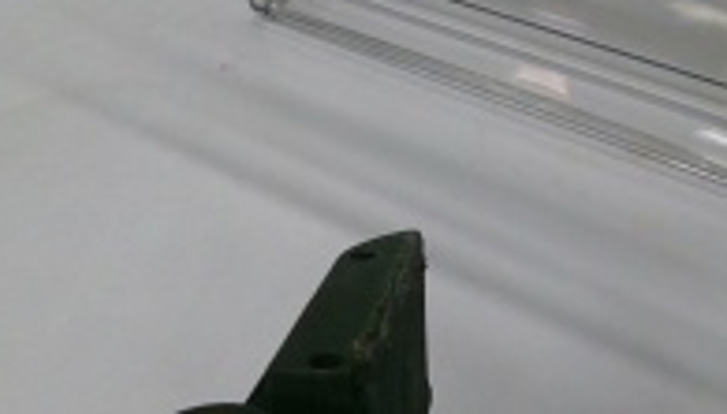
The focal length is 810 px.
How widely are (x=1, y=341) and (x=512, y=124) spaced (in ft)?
0.391

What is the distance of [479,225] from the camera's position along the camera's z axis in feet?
0.578

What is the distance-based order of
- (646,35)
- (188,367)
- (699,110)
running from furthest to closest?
(646,35) > (699,110) > (188,367)

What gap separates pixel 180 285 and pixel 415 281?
0.296 feet

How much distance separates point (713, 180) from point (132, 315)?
12.8 centimetres

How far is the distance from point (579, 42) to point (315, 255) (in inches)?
3.65

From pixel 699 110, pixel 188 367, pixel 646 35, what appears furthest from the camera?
pixel 646 35

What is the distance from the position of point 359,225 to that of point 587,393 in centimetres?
6.4

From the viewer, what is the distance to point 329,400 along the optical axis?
7.5 cm

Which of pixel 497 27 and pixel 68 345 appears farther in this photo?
pixel 497 27

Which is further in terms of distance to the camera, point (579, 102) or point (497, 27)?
point (497, 27)

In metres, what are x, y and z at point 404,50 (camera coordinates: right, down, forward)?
(0.012, -0.041, 0.220)

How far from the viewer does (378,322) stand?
3.30 inches

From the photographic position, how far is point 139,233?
0.192m

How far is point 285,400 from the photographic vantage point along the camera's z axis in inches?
3.01

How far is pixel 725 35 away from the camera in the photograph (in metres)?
0.207

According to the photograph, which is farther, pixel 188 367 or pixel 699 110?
pixel 699 110

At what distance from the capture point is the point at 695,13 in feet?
0.707

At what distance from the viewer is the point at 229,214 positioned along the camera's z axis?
0.192m

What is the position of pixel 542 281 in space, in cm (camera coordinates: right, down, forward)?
(3.7, 1.5, 16.3)

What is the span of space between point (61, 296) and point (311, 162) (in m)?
0.060

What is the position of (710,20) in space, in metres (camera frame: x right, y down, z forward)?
(0.095, -0.052, 0.212)

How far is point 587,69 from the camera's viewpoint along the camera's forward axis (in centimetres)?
20.5
